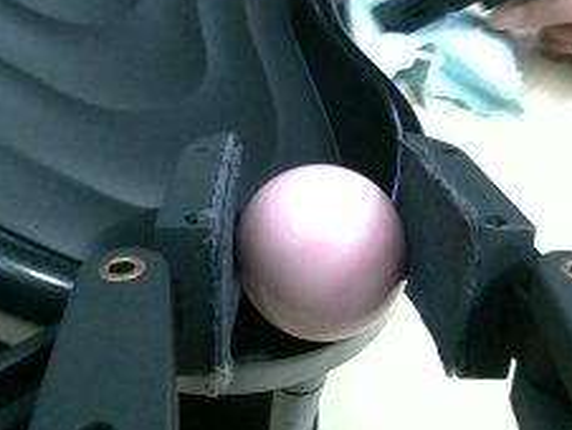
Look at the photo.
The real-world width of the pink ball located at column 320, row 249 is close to 3cm.
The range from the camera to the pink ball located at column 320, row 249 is 9cm.
